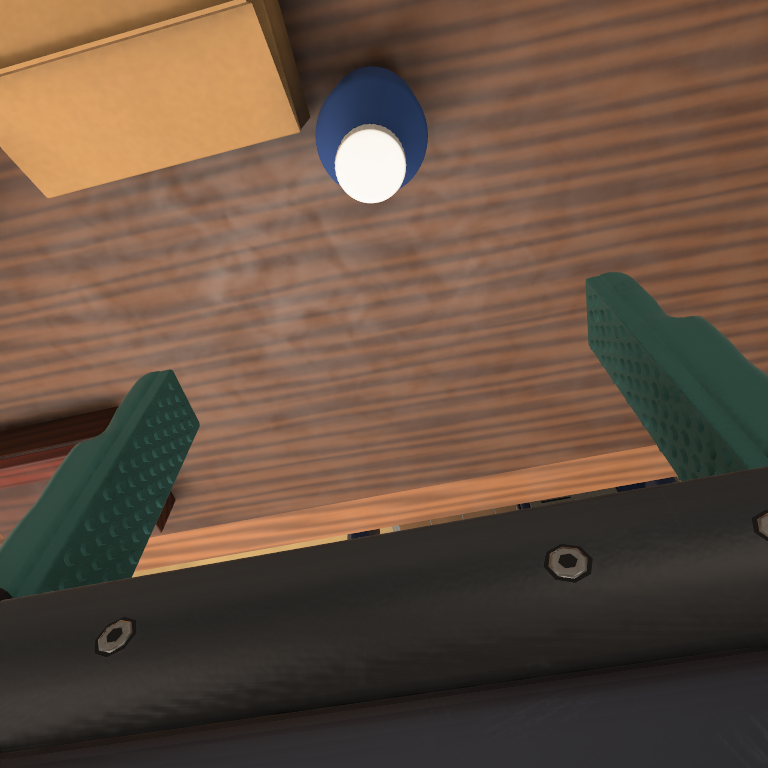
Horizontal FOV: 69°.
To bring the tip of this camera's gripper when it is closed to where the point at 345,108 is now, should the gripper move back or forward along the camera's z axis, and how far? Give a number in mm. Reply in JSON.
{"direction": "forward", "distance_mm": 151}

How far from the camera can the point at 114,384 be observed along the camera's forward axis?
53.9 cm

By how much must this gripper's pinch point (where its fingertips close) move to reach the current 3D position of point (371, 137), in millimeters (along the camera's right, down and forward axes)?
(-4, -106, 106)

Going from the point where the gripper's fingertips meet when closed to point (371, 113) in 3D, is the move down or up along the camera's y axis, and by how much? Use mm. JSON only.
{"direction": "up", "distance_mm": 133}

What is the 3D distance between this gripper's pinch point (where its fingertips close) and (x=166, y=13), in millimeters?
262

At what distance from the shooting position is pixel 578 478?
23.99 inches

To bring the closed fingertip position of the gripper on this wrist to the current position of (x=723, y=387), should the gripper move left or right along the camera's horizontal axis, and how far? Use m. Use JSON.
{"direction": "right", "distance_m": 0.058}

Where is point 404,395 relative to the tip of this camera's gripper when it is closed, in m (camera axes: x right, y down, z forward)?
(0.022, 0.019, 0.397)

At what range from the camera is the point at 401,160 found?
0.264 meters

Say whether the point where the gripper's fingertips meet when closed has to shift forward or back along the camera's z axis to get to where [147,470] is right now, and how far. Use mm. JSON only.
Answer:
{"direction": "back", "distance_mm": 21}

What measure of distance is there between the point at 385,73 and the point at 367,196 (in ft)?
0.405

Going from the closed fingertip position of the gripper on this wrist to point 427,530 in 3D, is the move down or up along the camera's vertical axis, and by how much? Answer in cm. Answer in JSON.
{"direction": "down", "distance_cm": 2.5}

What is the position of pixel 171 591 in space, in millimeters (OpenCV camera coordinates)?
(-25, 25, 67)

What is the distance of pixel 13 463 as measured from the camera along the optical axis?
51.2 cm

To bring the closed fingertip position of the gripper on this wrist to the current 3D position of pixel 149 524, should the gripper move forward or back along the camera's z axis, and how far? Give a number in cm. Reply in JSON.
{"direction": "back", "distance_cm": 2.6}

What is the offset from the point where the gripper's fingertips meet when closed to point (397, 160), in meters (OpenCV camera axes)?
(0.008, -0.098, 0.111)

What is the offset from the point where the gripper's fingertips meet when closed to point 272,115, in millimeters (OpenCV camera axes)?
(-67, -158, 193)

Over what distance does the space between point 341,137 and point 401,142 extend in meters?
0.032

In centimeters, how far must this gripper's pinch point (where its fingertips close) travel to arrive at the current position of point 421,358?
37.7

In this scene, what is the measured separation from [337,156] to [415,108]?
0.085 metres
